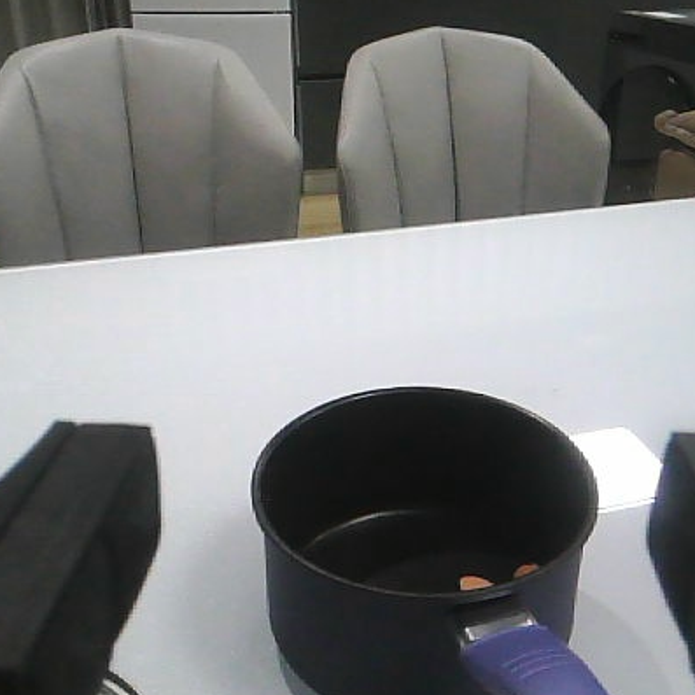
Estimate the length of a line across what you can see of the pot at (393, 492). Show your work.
True span ≈ 14.8 cm
Edge pixels: (268, 600), (580, 556)
Span in pixels = √((580 − 268)² + (600 − 556)²) = 315 px
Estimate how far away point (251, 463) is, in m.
0.580
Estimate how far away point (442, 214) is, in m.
1.496
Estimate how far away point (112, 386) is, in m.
0.674
